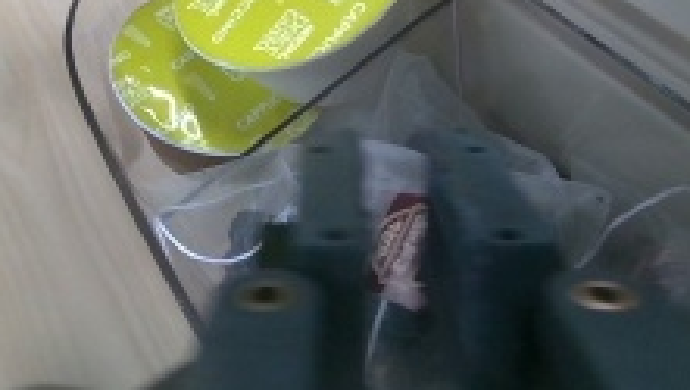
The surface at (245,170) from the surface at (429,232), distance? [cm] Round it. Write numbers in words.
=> five centimetres
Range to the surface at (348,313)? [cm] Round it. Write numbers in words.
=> eight centimetres
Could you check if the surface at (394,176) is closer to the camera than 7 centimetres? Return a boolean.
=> false
